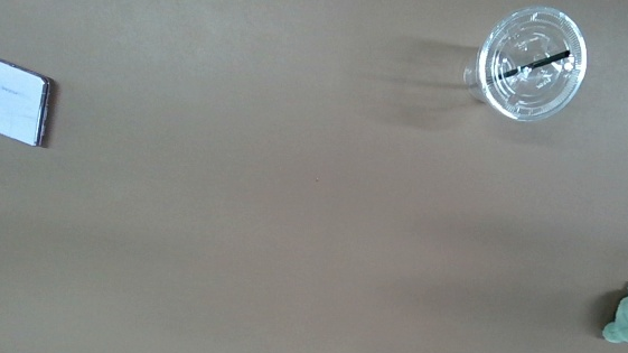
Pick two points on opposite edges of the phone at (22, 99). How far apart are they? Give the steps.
Physical size ≈ 8.6 cm
Edges: (20, 141), (25, 70)
Size in pixels = sqrt((25 - 20)^2 + (141 - 70)^2) = 71 px
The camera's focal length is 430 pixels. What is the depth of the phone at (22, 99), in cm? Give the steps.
Distance = focal length * physical size / size in pixels = 430 * 8.6 / 71 = 52.1 cm
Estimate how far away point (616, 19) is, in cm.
51.0
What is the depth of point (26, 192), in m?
0.57
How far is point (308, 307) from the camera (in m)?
0.62
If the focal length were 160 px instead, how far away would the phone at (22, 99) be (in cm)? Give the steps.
Distance = focal length * physical size / size in pixels = 160 * 8.6 / 71 = 19.4 cm
